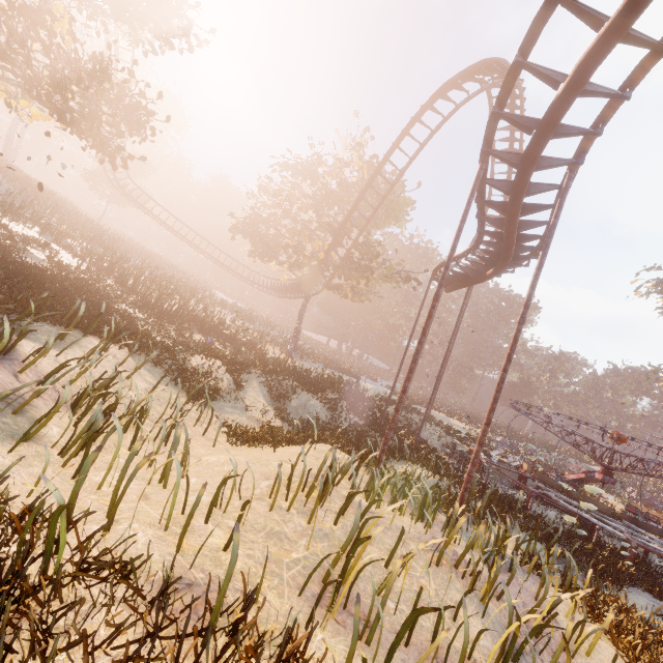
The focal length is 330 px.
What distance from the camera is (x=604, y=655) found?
6.19 metres

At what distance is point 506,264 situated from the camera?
12141mm

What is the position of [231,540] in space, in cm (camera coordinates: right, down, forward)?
(-127, 264, 420)

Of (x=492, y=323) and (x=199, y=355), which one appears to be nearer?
(x=199, y=355)

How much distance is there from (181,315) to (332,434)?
37.4 ft

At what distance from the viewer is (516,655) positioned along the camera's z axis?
4656 mm

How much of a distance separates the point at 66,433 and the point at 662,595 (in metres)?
15.6

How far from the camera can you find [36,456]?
4.83 m

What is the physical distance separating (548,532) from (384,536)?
8392mm

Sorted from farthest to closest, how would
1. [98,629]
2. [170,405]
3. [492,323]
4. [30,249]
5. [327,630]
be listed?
1. [492,323]
2. [30,249]
3. [170,405]
4. [327,630]
5. [98,629]

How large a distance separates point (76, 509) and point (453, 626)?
5.45 m

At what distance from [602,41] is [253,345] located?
20.9m

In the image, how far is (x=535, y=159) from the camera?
7328mm

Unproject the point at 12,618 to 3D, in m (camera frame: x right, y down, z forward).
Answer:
(-2.53, 2.28, 2.63)

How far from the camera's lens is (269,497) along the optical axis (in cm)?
590

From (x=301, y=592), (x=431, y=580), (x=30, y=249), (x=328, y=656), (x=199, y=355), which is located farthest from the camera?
(x=30, y=249)

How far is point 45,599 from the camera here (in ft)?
8.56

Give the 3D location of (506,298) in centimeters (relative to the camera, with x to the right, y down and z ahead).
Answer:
(3640, -680, 6912)

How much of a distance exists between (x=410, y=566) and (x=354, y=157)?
108 ft

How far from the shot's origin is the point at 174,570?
356 cm

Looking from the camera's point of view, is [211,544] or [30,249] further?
[30,249]

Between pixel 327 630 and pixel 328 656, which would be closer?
pixel 328 656

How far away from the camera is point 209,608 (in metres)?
2.96
